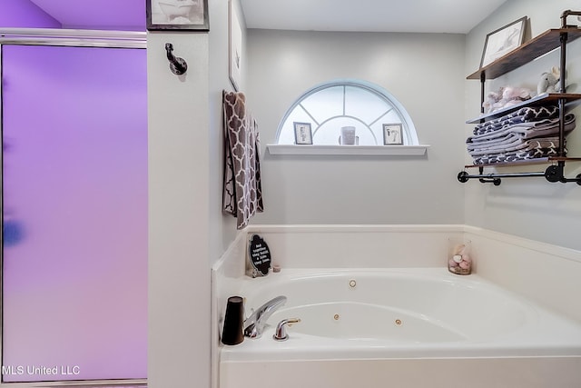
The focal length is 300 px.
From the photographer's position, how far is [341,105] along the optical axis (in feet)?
7.63

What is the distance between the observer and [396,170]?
220 cm

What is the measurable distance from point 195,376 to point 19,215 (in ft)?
4.53

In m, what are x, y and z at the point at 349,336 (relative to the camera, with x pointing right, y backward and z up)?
(0.38, -1.90, -0.92)

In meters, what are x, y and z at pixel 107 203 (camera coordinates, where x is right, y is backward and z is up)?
(-1.04, -1.68, -0.05)

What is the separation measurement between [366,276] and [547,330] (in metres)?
0.97

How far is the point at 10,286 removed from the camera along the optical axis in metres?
1.64

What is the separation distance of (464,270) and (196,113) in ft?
6.57

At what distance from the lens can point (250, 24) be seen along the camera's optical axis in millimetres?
2102

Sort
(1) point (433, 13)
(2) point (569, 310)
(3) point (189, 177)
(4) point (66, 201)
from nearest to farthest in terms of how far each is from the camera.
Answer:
1. (3) point (189, 177)
2. (2) point (569, 310)
3. (4) point (66, 201)
4. (1) point (433, 13)

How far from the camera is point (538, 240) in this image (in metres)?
1.59

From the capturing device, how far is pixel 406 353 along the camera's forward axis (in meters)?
1.13

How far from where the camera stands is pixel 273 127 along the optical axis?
7.10 ft

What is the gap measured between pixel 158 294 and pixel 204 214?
324 mm

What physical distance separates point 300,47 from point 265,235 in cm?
140

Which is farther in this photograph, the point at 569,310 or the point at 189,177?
the point at 569,310

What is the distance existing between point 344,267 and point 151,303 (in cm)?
145

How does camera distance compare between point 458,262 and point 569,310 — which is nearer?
point 569,310

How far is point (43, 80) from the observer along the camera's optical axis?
160 centimetres

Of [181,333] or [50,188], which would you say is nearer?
[181,333]

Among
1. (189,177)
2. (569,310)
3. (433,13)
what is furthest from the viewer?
(433,13)

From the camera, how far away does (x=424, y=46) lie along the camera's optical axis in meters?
2.20

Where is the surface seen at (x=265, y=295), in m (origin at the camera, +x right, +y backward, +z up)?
(-0.15, -1.81, -0.62)
